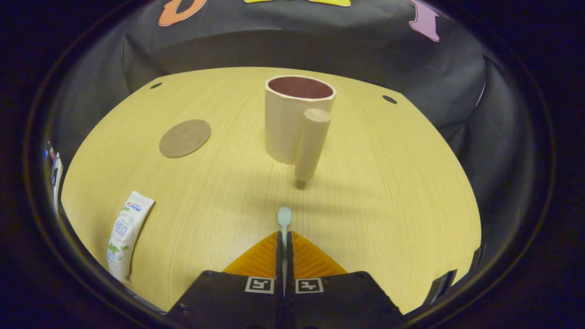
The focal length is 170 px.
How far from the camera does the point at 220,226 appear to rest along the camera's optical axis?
0.457 ft

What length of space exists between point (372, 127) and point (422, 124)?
0.244 meters

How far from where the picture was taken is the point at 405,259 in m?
0.127

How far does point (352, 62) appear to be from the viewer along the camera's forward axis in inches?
17.05

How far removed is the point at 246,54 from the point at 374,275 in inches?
27.14

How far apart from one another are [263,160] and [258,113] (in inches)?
4.68

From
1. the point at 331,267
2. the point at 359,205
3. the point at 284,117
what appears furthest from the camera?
the point at 359,205

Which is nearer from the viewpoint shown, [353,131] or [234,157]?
[234,157]

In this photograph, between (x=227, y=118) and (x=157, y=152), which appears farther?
(x=227, y=118)

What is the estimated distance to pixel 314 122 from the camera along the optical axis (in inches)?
4.46

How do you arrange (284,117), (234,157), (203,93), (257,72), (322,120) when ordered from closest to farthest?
(322,120), (284,117), (234,157), (203,93), (257,72)

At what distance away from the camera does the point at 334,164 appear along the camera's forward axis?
0.211m

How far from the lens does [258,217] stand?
0.498ft

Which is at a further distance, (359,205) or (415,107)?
(415,107)

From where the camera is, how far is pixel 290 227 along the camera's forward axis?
15.0cm

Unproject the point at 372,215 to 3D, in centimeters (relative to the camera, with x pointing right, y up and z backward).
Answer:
(9.4, -6.8, -16.6)

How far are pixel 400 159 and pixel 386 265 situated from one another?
0.194 metres

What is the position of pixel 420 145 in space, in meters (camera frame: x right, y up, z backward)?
(0.284, 0.047, -0.277)

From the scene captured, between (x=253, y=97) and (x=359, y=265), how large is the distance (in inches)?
14.25

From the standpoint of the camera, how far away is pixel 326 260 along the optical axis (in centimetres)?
9.1

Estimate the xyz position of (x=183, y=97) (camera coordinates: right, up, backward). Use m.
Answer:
(-0.259, 0.184, -0.296)

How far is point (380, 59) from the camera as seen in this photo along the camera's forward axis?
0.393m

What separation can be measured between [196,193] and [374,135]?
298 mm
